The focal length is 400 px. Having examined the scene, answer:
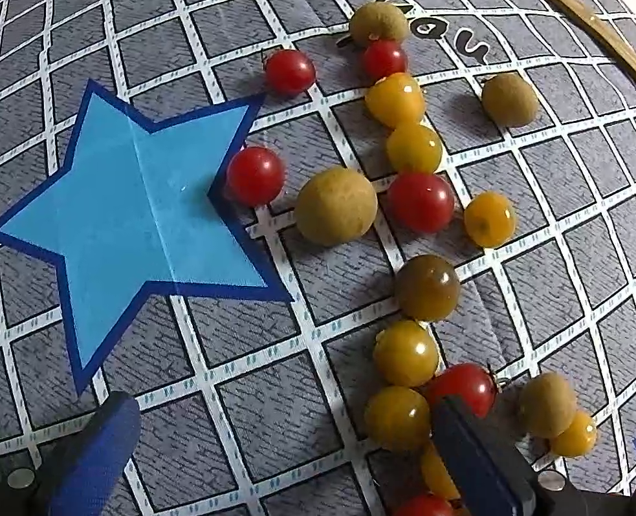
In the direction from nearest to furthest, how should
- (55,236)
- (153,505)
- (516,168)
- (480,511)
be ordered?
(480,511) < (153,505) < (55,236) < (516,168)

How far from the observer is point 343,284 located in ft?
0.456

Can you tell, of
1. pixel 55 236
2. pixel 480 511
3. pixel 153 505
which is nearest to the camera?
pixel 480 511

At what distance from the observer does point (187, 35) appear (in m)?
0.165

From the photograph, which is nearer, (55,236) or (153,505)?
(153,505)

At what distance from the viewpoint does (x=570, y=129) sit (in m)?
0.170

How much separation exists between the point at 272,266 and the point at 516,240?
0.099 metres

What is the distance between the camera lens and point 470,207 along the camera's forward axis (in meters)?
0.139

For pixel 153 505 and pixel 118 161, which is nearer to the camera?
pixel 153 505

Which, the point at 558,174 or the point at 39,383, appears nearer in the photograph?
the point at 39,383

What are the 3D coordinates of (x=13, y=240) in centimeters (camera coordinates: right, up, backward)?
(-12.7, 1.0, -13.3)

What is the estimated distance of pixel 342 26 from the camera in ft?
0.564

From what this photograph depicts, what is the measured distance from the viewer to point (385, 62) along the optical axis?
15.0 centimetres

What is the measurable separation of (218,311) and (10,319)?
0.089 meters

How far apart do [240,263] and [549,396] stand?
0.388 ft

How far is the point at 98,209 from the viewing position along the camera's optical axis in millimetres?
139

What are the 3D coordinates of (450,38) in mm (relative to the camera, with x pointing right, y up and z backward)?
(70, 114, -177)

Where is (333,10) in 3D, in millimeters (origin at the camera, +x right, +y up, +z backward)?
(10, 126, -175)

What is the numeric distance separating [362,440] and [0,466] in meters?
0.146

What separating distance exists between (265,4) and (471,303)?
6.71 inches

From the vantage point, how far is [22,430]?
0.113 m

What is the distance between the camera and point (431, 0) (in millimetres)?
185

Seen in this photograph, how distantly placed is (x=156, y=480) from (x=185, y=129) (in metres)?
0.135
